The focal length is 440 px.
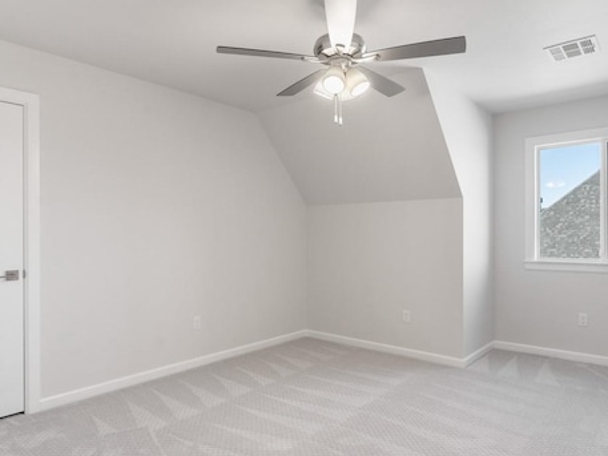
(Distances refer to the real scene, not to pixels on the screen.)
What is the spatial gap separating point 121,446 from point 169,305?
56.8 inches

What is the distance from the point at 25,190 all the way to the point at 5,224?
0.82 ft

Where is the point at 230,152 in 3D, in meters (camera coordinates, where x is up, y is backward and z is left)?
(0.73, -4.36, 0.70)

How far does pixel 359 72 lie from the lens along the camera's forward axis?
8.35ft

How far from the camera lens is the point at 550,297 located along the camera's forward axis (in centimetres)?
415

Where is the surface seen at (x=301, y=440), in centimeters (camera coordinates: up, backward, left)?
(-125, -256, 1)

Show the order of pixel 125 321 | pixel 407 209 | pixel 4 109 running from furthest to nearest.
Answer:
1. pixel 407 209
2. pixel 125 321
3. pixel 4 109

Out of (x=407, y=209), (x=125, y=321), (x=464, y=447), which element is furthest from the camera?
(x=407, y=209)

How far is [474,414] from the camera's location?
2865 millimetres

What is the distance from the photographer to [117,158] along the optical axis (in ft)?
11.6

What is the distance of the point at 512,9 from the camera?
244cm

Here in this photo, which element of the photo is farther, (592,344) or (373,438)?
(592,344)

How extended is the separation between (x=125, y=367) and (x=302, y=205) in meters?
2.55

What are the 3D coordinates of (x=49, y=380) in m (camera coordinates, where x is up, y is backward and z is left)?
(-1.07, -3.17, 1.76)

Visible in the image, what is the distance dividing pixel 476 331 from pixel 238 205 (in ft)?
8.62

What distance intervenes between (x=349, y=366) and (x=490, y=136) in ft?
8.86

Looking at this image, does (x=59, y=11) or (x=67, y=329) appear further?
(x=67, y=329)

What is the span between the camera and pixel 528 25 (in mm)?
2607

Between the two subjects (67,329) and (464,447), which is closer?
(464,447)

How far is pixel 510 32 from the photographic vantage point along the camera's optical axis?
2.70m

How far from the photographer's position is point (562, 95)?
384 cm

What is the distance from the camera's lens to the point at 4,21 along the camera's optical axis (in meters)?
2.75

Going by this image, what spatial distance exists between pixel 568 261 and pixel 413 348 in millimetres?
1690
